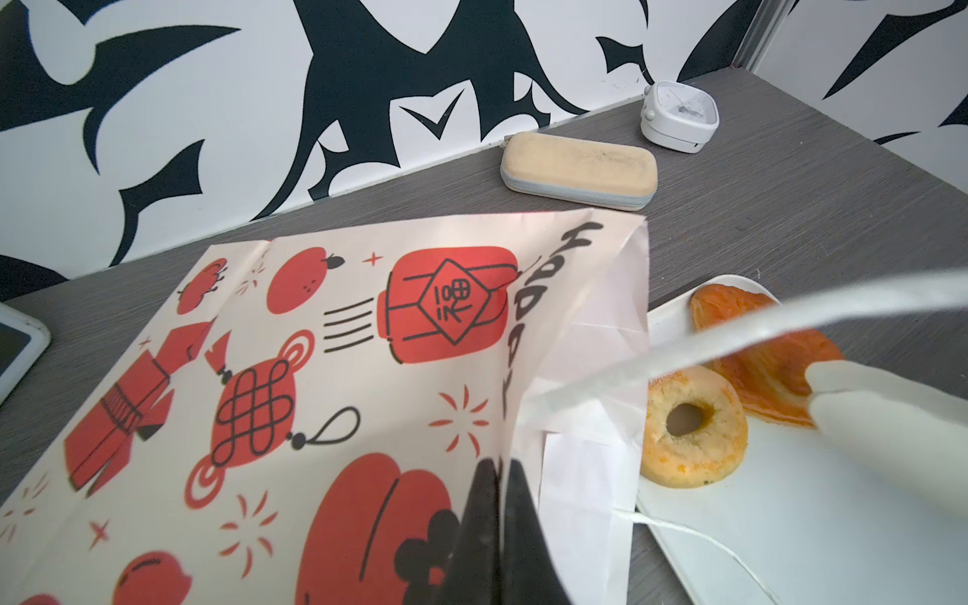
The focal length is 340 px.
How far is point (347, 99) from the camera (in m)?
0.38
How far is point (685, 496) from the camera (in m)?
0.24
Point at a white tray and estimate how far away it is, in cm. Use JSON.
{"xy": [838, 538], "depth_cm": 22.9}
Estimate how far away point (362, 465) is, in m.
0.13
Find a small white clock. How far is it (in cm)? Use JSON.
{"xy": [680, 114], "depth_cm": 43.5}
